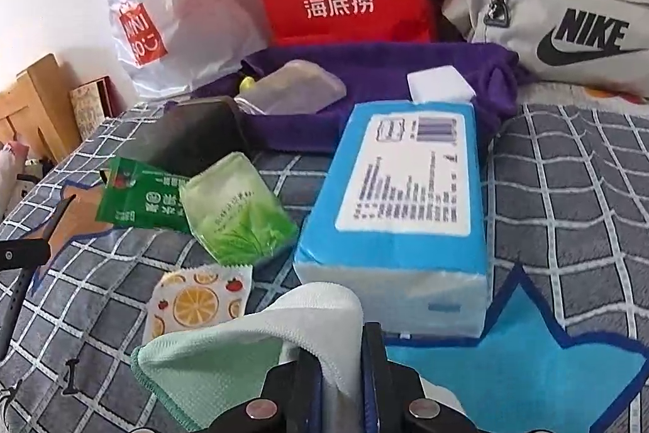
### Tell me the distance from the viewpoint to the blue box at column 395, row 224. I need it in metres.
0.18 metres.

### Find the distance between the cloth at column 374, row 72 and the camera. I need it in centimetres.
45 centimetres.

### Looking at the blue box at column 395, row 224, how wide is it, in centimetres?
9 centimetres.

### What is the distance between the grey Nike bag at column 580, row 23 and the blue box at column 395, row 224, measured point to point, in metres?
0.37 metres.

